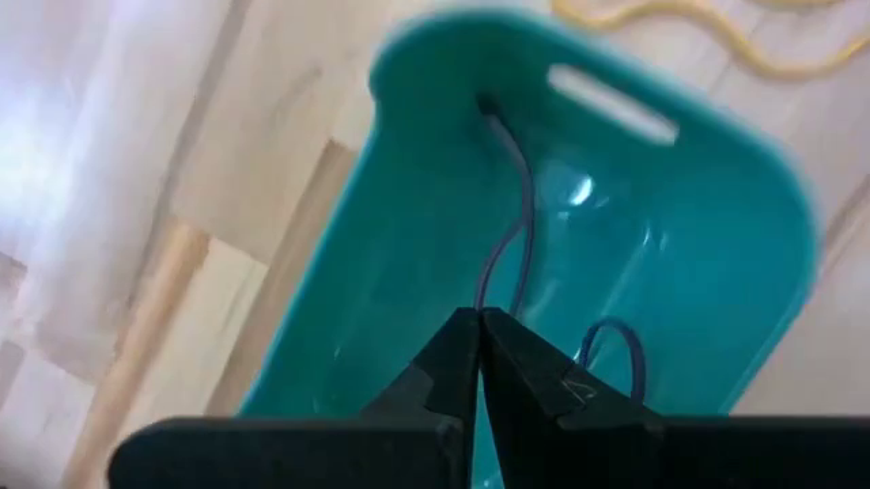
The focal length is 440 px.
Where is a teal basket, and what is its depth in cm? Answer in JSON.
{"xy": [674, 245], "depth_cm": 13.3}
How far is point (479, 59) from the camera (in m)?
0.103
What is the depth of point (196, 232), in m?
0.165
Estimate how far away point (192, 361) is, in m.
0.175
